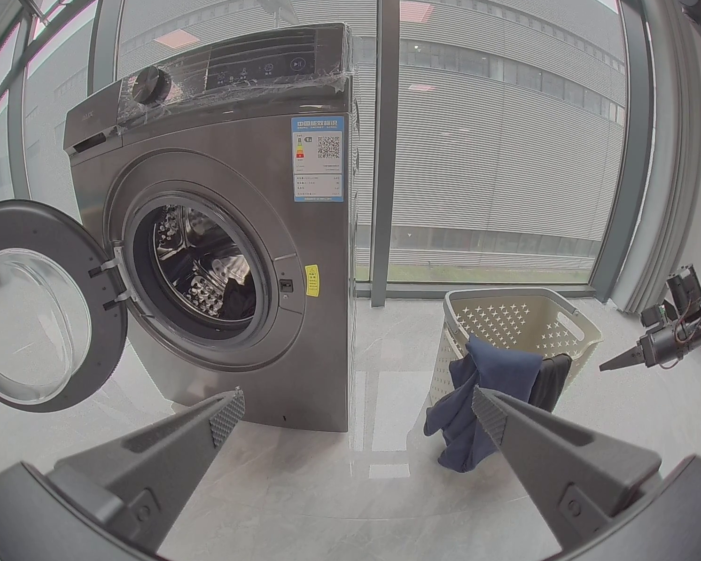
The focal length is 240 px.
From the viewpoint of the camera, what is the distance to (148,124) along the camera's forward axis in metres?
0.259

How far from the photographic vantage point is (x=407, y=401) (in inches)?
27.42

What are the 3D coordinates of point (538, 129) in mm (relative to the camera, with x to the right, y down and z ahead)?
(900, -712, 855)

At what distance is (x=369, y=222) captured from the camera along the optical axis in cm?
104.7

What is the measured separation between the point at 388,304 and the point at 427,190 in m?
0.568

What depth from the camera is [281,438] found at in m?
0.586

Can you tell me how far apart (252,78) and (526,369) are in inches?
23.83

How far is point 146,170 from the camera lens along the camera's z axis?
0.305 meters

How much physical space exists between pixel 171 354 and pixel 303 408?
1.130 ft

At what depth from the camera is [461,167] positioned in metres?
0.977

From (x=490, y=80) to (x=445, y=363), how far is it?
45.63 inches

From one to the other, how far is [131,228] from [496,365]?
27.26 inches

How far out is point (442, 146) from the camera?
0.938 meters

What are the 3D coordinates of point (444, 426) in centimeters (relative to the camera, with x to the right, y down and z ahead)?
(21.1, 33.3, 48.4)

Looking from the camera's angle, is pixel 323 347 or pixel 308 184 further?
pixel 323 347

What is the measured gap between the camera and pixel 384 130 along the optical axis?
0.794 m

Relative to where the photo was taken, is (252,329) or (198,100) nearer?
(198,100)

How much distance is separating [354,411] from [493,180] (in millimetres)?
1129

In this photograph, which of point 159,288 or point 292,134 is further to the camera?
point 159,288

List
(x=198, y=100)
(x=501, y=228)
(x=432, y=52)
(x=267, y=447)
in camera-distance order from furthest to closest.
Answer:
(x=501, y=228) → (x=432, y=52) → (x=267, y=447) → (x=198, y=100)

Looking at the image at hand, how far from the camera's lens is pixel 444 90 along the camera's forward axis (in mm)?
819

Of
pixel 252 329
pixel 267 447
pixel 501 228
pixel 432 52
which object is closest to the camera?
pixel 252 329

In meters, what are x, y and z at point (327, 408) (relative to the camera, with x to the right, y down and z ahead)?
(-0.054, 0.301, 0.536)
